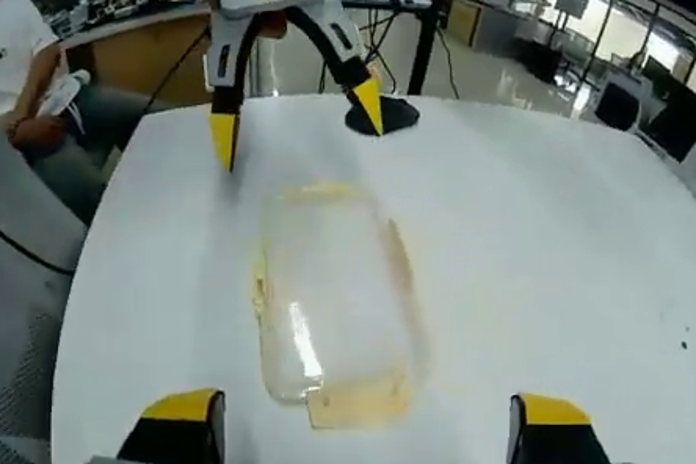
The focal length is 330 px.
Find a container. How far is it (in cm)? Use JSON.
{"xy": [326, 290], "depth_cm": 23.5}
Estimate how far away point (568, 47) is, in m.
3.561
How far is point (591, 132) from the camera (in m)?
0.569
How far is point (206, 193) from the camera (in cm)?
28.9
